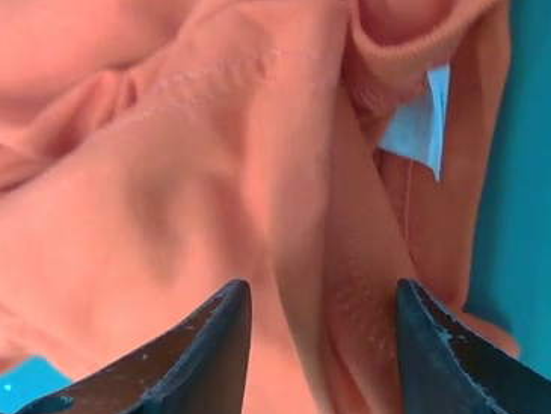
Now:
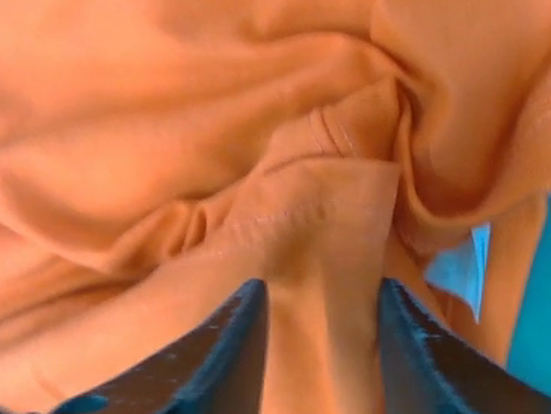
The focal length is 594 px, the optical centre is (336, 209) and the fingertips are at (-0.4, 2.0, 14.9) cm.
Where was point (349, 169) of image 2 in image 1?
[289, 9]
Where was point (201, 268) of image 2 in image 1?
[127, 133]
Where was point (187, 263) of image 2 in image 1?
[113, 130]
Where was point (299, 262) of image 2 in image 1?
[238, 127]
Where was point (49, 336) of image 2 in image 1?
out of view
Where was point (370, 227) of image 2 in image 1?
[311, 75]
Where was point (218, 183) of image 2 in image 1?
[148, 46]
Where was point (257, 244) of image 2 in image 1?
[188, 102]
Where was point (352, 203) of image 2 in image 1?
[295, 51]
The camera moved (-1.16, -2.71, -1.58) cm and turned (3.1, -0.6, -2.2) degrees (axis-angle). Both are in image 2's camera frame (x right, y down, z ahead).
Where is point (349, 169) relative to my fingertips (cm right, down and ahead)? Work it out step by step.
Same point in image 1: (289, 9)
Lens distortion: small
With the camera's turn undone = (289, 9) rotated by (-3.1, 0.6, 2.2) degrees = (303, 43)
Parallax in y = 43 − 169 = -126 px
Pixels from centre = 43 − 209 = -166 px
Depth = (focal length × move down − pixels from centre × move ahead) ÷ parallax = (594 × (-2.71) − (-166) × (-1.58)) ÷ (-126) = (-1609.74 − 262.28) ÷ (-126) = -1872.02 ÷ (-126) = 14.9 cm
Right of the camera = (x − centre x) × depth ÷ focal length = (349 − 336) × 14.9 ÷ 594 = 0.3 cm
Down from the camera = (y − centre y) × depth ÷ focal length = (169 − 209) × 14.9 ÷ 594 = -1.0 cm
From the fingertips = (right, down, depth) − fingertips = (0.3, -1.0, 14.9) − (-0.4, 2.0, 14.9) = (0.7, -3.0, 0.0) cm
Is that point where the fingertips would close? no
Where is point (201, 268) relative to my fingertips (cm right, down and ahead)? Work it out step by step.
Same point in image 1: (127, 133)
Lens distortion: small
With the camera's turn undone = (127, 133) rotated by (-3.1, 0.6, 2.2) degrees = (138, 158)
Parallax in y = 158 − 268 = -110 px
Pixels from centre = 158 − 209 = -51 px
Depth = (focal length × move down − pixels from centre × move ahead) ÷ parallax = (594 × (-2.71) − (-51) × (-1.58)) ÷ (-110) = (-1609.74 − 80.58) ÷ (-110) = -1690.32 ÷ (-110) = 15.4 cm
Right of the camera = (x − centre x) × depth ÷ focal length = (201 − 336) × 15.4 ÷ 594 = -3.5 cm
Down from the camera = (y − centre y) × depth ÷ focal length = (268 − 209) × 15.4 ÷ 594 = 1.5 cm
From the fingertips = (right, down, depth) − fingertips = (-3.5, 1.5, 15.4) − (-0.4, 2.0, 14.9) = (-3.1, -0.5, 0.5) cm
Is that point where the fingertips would close? maybe
